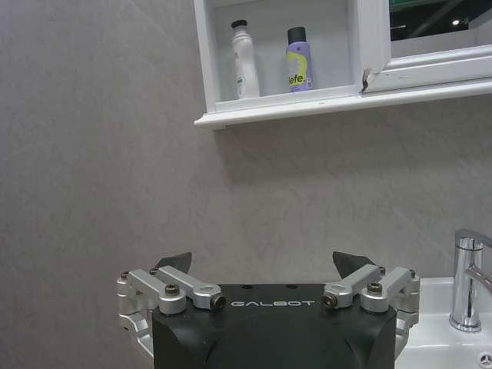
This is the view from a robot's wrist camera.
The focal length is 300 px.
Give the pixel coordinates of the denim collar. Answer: Denim collar not visible.
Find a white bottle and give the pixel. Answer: (243, 60)
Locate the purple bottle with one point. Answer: (298, 59)
